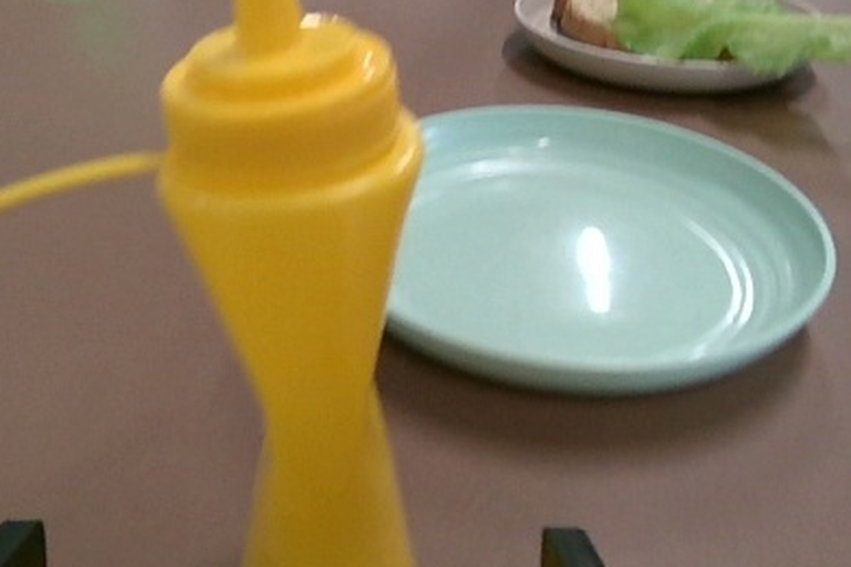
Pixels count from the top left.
<question>is the plate at (592, 249) more right than the gripper fingers
Answer in JSON.</question>
<answer>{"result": true}</answer>
<question>What is the two-direction offset between the gripper axis and the lettuce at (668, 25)? (Unit: millimetres) Roughly is fine. Answer in JSON. Count left and down as positive.</question>
<answer>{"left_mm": -202, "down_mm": -147}</answer>
<question>how much distance between gripper fingers and the yellow squeeze bottle at (295, 151)
(Unit: millimetres) Roughly is fine. Answer in JSON.</question>
<answer>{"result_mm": 83}</answer>
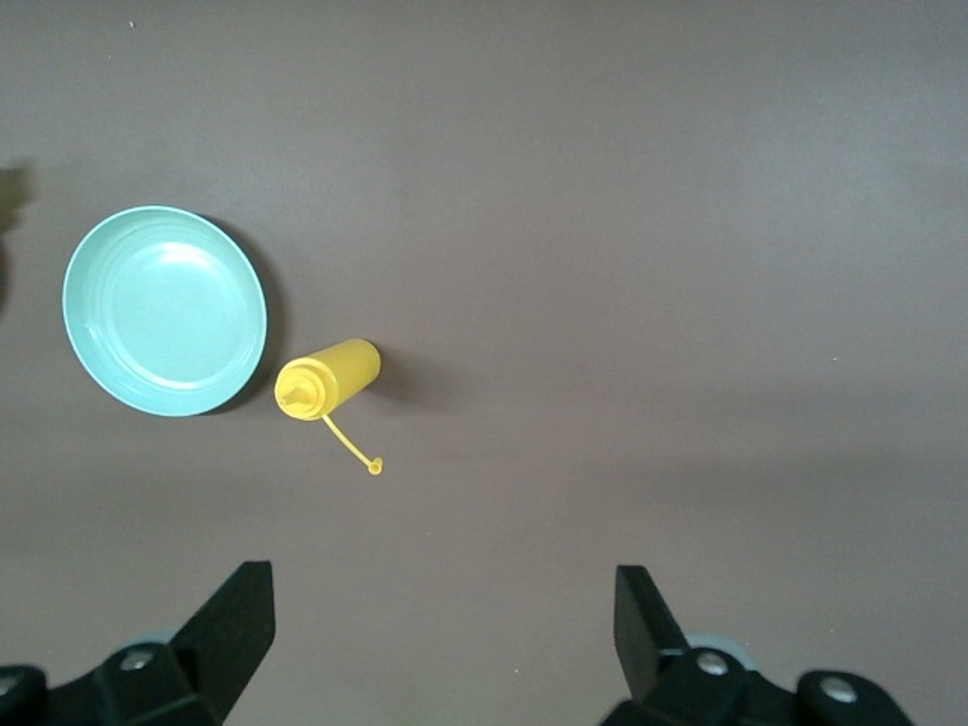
<question>is the yellow squeeze bottle more right than the gripper fingers
Answer in JSON.</question>
<answer>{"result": false}</answer>
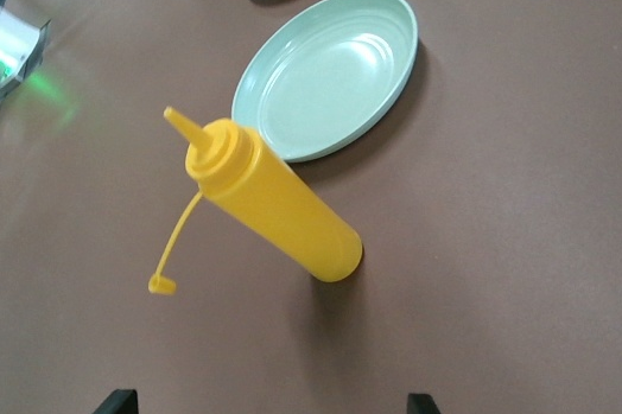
<question>is the plate at (329, 74) more right than the gripper fingers
Answer in JSON.</question>
<answer>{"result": true}</answer>
